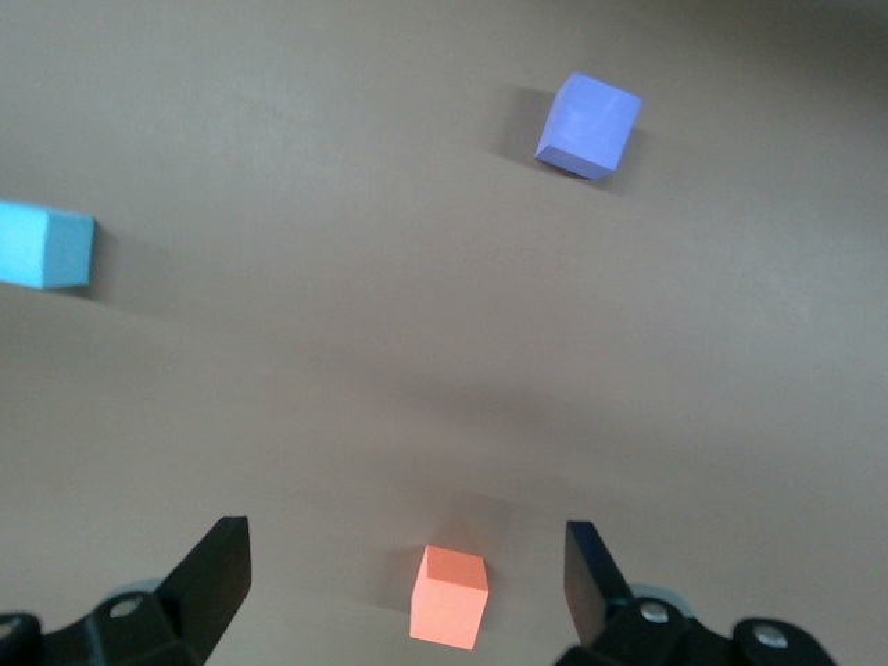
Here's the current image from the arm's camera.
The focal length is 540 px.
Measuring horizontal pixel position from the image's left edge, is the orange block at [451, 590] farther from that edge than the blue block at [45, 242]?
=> yes
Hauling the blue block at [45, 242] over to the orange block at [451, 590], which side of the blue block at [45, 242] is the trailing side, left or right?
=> left
